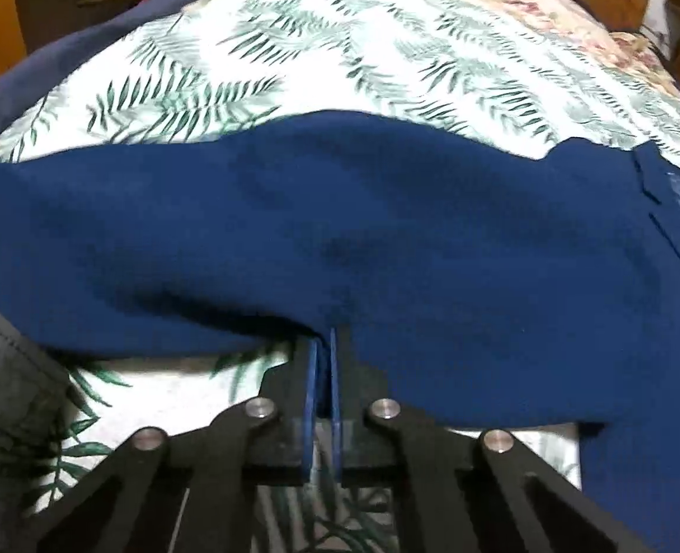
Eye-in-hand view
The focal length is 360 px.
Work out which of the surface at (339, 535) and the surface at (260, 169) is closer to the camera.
I'd say the surface at (339, 535).
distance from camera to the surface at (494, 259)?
5.5 inches, roughly.
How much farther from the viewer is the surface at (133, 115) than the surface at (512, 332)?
By about 2.9 inches.
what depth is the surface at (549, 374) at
Maybe 4.7 inches.
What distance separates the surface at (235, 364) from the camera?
The depth is 4.9 inches.
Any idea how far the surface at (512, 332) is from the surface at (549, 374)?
My estimate is 0.9 inches.
